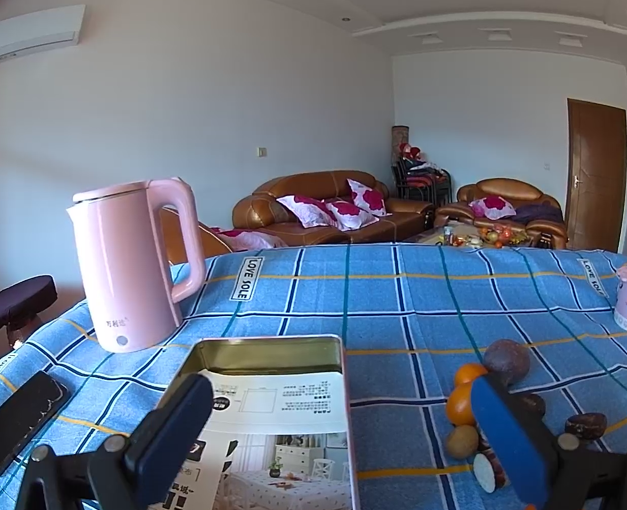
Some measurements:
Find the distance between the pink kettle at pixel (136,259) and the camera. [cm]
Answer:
35.1 centimeters or so.
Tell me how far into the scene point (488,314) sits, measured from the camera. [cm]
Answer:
Maybe 37.2 centimeters.
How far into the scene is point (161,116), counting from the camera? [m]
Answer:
Depth: 2.029 meters.
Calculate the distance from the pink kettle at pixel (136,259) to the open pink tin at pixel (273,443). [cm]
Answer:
My estimate is 27.8 centimeters.
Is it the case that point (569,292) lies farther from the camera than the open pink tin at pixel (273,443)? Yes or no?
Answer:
yes
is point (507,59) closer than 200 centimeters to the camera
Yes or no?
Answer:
no
